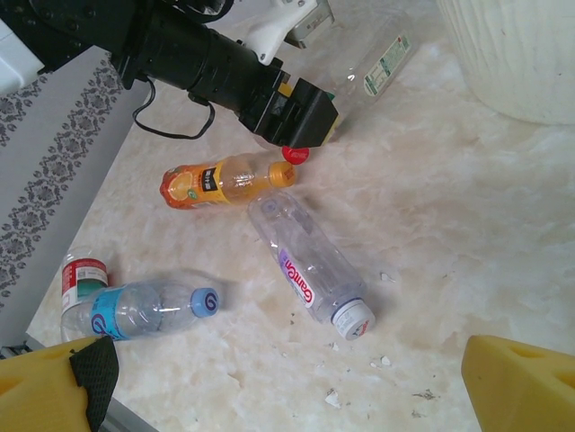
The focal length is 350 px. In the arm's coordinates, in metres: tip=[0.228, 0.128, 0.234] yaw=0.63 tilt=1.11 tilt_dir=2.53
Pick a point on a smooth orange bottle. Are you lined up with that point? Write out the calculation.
Smooth orange bottle: at (220, 183)
Where the gripper would land, going straight down: (457, 405)
Error right in the picture ≈ -0.200 m
Error up in the picture ≈ 0.245 m
Picture right, in the arm's axes = (cos(yaw), sin(yaw)) = (cos(0.63), sin(0.63)) = (0.808, 0.589)
Picture up, in the arm's axes = (-sin(yaw), cos(yaw)) = (-0.589, 0.808)
Move = error right · picture right + error up · picture up = -0.200 · (0.808, 0.589) + 0.245 · (-0.589, 0.808) = (-0.306, 0.080) m
Goal = tip + move = (0.228, 0.128) + (-0.306, 0.080) = (-0.078, 0.208) m
Distance to move = √((-0.306)² + 0.080²) = 0.316 m
Lined up (within 0.02 m)? 0.316 ≥ 0.02, so no
